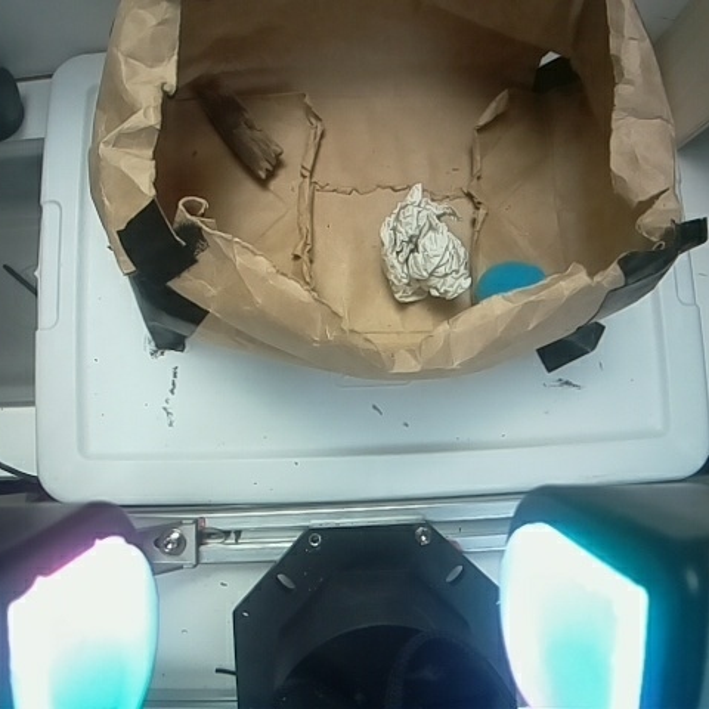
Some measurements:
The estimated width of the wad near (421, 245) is 4.2 centimeters.
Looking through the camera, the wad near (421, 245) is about 26.6 centimeters away.
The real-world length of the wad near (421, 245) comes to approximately 6.0 centimeters.
